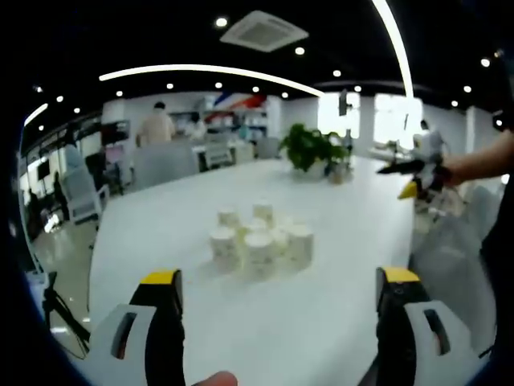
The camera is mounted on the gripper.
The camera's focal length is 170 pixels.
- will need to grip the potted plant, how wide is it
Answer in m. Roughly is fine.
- 0.32 meters.
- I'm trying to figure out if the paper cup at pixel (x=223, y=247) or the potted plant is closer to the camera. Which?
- The paper cup.
